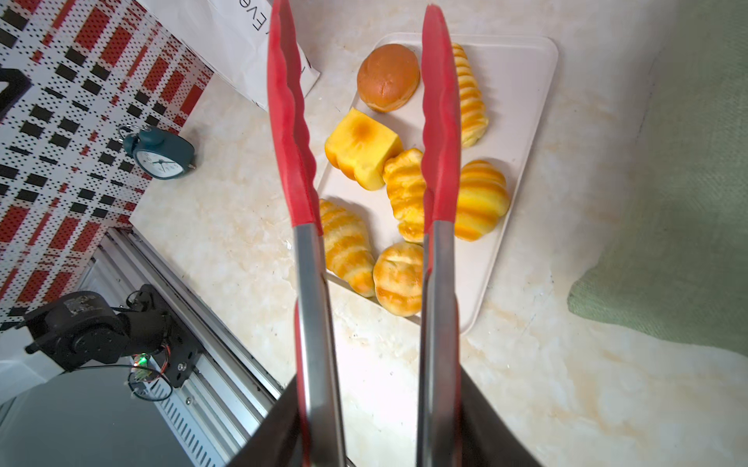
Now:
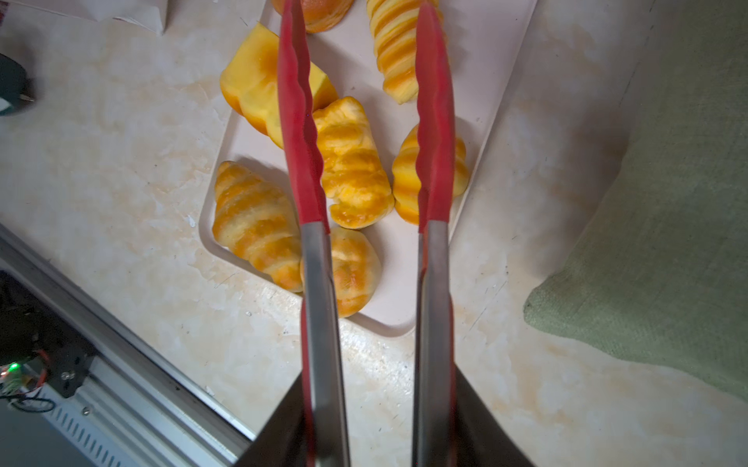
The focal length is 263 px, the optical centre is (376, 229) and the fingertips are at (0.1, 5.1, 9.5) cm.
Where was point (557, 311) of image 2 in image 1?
[596, 296]
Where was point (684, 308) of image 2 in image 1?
[702, 275]
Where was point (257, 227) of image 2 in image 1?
[343, 241]
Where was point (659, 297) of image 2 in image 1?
[678, 268]
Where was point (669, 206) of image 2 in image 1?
[670, 197]
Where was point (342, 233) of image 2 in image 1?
[408, 244]
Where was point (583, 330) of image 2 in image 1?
[623, 312]
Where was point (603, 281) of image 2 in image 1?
[631, 263]
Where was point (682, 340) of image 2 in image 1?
[710, 306]
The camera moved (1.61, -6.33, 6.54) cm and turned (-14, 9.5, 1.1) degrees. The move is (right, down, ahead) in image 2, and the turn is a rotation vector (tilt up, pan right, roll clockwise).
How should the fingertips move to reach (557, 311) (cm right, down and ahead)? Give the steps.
Same point in image 1: (596, 296)
Lens distortion: small
With the camera's turn undone = (596, 296) rotated by (14, -9.5, -1.1) degrees = (526, 223)
Shift in y = 223 − 311 = -88 px
Pixels from centre = 223 − 229 = -6 px
Depth = (focal length × move down − pixels from centre × move ahead) / shift = (263 × (-6.33) − (-6) × 6.54) / (-88) = (-1664.79 − (-39.24)) / (-88) = -1625.55 / (-88) = 18.5 cm
Right of the camera ≈ 12.8 cm
Down from the camera ≈ 5.4 cm
Offset = (right, down, depth) − fingertips = (12.8, 5.4, 18.5) − (0.1, 5.1, 9.5) = (12.7, 0.3, 9.0) cm
Between the fingers? no
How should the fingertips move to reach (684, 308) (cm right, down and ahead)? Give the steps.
Same point in image 1: (702, 275)
Lens distortion: small
With the camera's turn undone = (702, 275) rotated by (14, -9.5, -1.1) degrees = (608, 203)
Shift in y = 203 − 308 = -105 px
Pixels from centre = 203 − 229 = -26 px
Depth = (focal length × move down − pixels from centre × move ahead) / shift = (263 × (-6.33) − (-26) × 6.54) / (-105) = (-1664.79 − (-170.04)) / (-105) = -1494.75 / (-105) = 14.2 cm
Right of the camera ≈ 16.8 cm
Down from the camera ≈ 4.0 cm
Offset = (right, down, depth) − fingertips = (16.8, 4.0, 14.2) − (0.1, 5.1, 9.5) = (16.7, -1.1, 4.7) cm
Between the fingers? no
